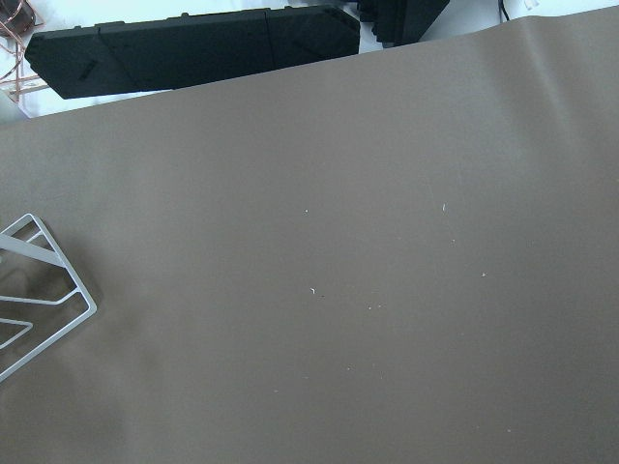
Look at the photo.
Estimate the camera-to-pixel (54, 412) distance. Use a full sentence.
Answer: Pixel (54, 412) appears at a camera distance of 44 cm.
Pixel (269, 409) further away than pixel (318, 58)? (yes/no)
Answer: No.
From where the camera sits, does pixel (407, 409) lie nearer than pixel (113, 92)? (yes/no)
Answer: Yes.
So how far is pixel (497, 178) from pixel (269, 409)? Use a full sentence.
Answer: The distance of pixel (497, 178) from pixel (269, 409) is about 34 cm.
